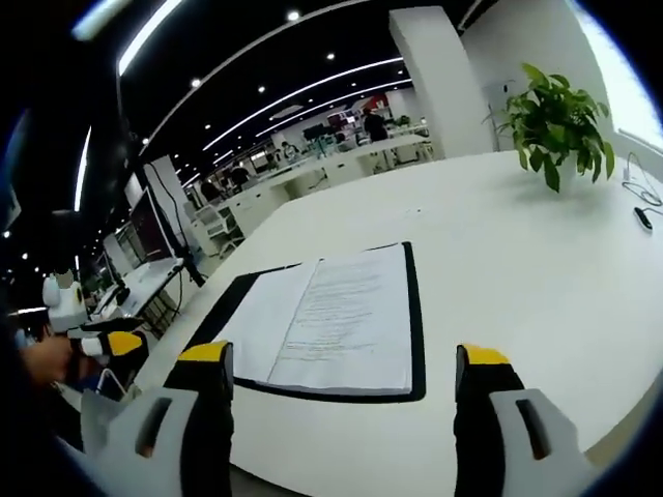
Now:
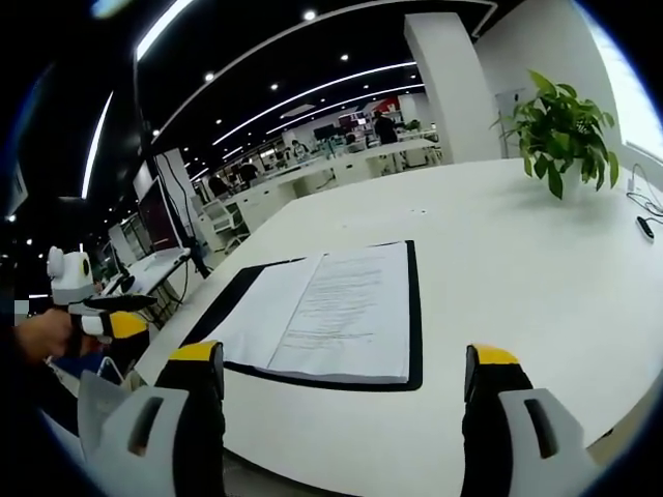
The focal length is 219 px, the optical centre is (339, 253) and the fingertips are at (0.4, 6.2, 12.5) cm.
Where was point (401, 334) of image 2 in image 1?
[402, 344]
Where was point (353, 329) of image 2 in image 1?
[353, 340]
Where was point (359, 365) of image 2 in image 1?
[361, 377]
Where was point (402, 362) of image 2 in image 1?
[405, 373]
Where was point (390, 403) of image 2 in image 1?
[392, 414]
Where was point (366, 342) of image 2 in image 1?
[368, 352]
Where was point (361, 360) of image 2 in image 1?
[362, 372]
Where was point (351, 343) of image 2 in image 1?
[352, 354]
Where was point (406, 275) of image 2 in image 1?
[405, 280]
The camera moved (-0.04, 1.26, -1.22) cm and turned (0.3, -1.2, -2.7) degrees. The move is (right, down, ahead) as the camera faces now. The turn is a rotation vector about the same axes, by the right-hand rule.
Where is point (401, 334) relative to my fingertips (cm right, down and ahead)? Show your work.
Same point in image 1: (402, 344)
Lens distortion: too large to triangulate
Depth by eye ≈ 24.8 cm
Right of the camera ≈ 7.5 cm
Down from the camera ≈ 9.9 cm
From the fingertips = (right, down, depth) - fingertips = (7.5, 9.9, 24.8) - (0.4, 6.2, 12.5) = (7.1, 3.7, 12.3) cm
If I closed now, would that point be between the fingertips? no
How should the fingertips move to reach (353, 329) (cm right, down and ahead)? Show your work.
Same point in image 1: (353, 340)
Lens distortion: too large to triangulate
Depth by eye ≈ 28.1 cm
Right of the camera ≈ 1.9 cm
Down from the camera ≈ 10.2 cm
From the fingertips = (right, down, depth) - fingertips = (1.9, 10.2, 28.1) - (0.4, 6.2, 12.5) = (1.5, 4.0, 15.6) cm
If I closed now, would that point be between the fingertips? no
